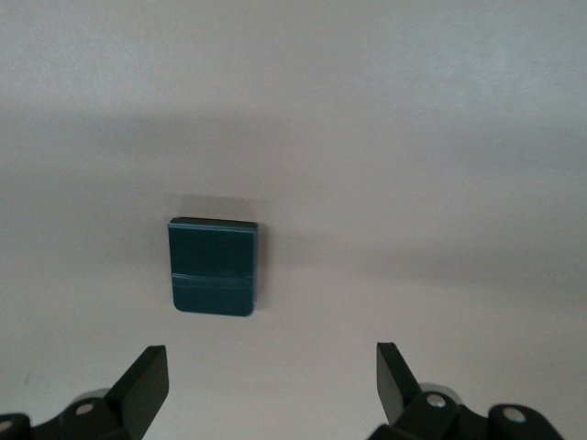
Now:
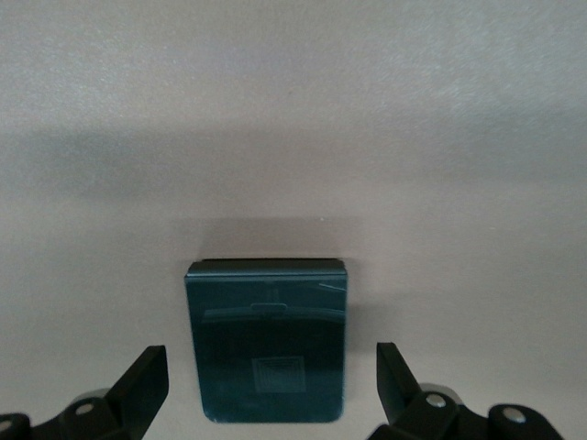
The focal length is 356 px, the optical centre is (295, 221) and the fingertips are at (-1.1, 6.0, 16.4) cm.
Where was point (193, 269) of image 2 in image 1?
[173, 220]
